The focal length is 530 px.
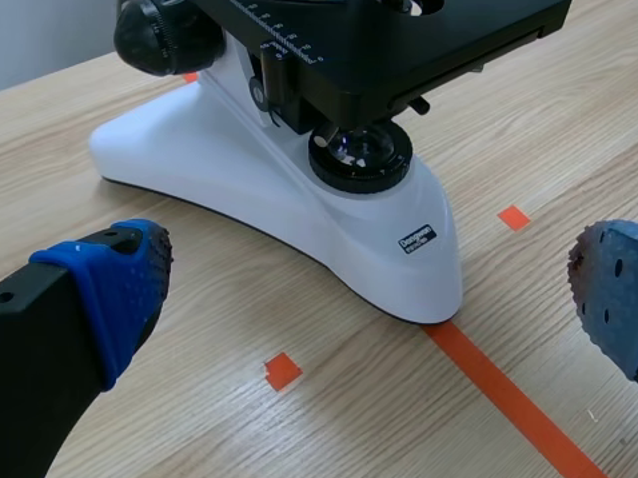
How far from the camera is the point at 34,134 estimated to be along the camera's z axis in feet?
1.506

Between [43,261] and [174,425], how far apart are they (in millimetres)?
240

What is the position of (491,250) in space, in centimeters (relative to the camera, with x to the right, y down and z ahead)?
(12.7, 0.8, 38.4)

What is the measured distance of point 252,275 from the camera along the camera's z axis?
1.206 feet

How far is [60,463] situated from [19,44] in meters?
1.254

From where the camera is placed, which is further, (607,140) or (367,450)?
(607,140)

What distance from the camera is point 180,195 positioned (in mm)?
390

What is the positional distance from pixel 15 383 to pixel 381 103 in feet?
0.539

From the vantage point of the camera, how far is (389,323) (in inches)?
13.56

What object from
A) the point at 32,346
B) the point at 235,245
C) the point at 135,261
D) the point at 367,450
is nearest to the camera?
the point at 32,346

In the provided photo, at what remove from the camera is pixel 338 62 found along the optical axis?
0.207 meters

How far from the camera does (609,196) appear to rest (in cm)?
42.0

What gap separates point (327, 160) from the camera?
1.047 feet

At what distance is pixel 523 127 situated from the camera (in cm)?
47.3

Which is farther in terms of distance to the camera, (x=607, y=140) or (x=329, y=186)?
(x=607, y=140)

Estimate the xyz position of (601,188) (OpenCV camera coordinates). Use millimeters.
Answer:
(232, -41, 425)

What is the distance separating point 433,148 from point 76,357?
0.402 metres

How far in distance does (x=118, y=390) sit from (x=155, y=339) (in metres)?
0.038

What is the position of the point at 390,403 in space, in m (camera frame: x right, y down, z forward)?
(0.043, 0.099, 0.311)

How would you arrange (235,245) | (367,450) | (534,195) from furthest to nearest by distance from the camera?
(534,195), (235,245), (367,450)

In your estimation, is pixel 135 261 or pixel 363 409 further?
pixel 363 409

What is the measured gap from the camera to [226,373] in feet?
1.056
